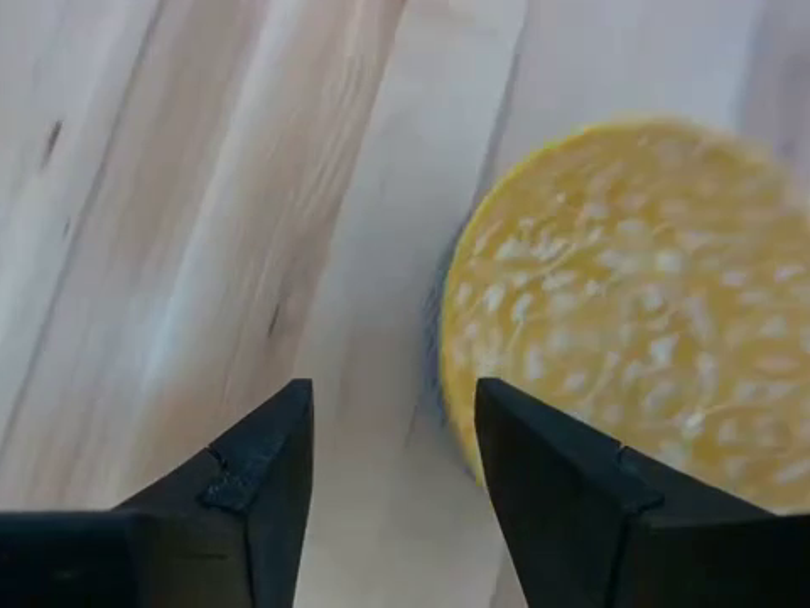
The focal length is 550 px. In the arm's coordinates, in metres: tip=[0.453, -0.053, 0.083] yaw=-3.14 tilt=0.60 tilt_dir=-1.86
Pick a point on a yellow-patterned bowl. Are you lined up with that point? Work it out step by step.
Yellow-patterned bowl: pixel (650, 298)
Where the gripper would land if lowered straight down: (334, 416)
Error right in the picture ≈ 0.103 m
Error up in the picture ≈ 0.038 m
Picture right, in the arm's axes = (cos(yaw), sin(yaw)) = (cos(-3.14), sin(-3.14)) = (-1.000, -0.002)
Picture up, in the arm's axes = (-sin(yaw), cos(yaw)) = (0.002, -1.000)
Move = error right * picture right + error up * picture up = 0.103 * (-1.000, -0.002) + 0.038 * (0.002, -1.000) = (-0.103, -0.038) m
Goal = tip + move = (0.453, -0.053) + (-0.103, -0.038) = (0.350, -0.091) m
Distance to move = sqrt((-0.103)^2 + (-0.038)^2) = 0.110 m
Lined up (within 0.02 m)? 0.110 >= 0.02, so no
